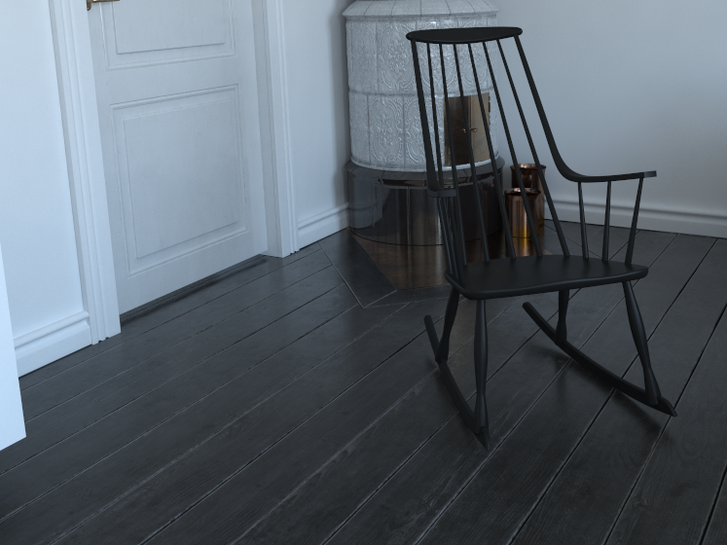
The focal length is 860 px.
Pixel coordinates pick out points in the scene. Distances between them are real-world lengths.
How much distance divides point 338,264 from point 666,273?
52.8 inches

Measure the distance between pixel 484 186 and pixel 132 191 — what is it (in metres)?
1.58

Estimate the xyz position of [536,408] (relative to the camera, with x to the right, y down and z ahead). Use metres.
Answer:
(0.47, 0.37, 2.38)

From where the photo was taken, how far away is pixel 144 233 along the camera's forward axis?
10.4ft

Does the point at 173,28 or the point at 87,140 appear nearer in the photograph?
the point at 87,140

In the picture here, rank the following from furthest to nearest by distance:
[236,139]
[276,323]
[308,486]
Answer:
1. [236,139]
2. [276,323]
3. [308,486]

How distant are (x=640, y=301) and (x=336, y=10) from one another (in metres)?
1.92

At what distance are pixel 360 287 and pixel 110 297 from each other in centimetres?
93

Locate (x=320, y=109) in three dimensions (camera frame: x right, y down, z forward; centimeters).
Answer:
(-20, -75, 392)

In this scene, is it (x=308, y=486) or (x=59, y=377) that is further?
(x=59, y=377)

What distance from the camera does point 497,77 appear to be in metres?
4.14

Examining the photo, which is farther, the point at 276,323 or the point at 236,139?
the point at 236,139

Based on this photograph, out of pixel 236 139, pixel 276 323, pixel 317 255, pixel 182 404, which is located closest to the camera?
pixel 182 404

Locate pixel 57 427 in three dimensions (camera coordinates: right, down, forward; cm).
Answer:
(-82, 41, 241)

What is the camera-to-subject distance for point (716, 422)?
7.39 feet

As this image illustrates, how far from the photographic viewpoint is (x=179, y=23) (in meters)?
3.16

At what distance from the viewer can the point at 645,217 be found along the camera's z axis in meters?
3.94

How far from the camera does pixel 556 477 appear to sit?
2.08 meters

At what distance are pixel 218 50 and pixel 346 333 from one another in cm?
128

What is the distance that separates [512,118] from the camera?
4160 mm

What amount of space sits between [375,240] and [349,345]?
1188 millimetres

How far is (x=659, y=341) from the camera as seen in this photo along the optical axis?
9.07ft

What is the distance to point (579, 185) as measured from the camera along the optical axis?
248 cm
